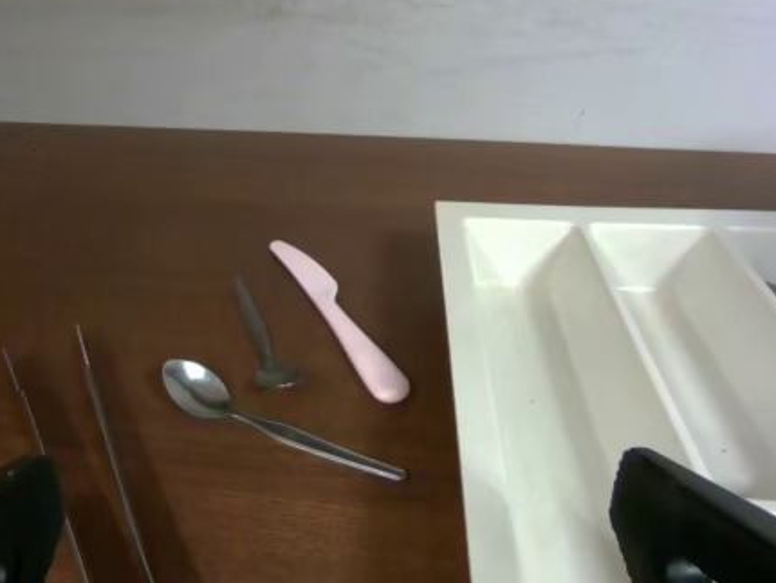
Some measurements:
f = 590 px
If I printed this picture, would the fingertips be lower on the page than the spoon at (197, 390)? Yes
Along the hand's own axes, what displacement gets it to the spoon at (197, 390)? Left by 3.2 in, down by 5.1 in, forward by 7.7 in
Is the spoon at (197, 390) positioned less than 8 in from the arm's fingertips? No
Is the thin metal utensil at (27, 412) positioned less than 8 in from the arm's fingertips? No
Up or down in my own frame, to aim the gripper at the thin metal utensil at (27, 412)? Down
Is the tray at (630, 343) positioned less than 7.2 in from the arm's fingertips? No
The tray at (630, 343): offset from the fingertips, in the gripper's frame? Right by 5.7 in, down by 3.4 in, forward by 7.0 in
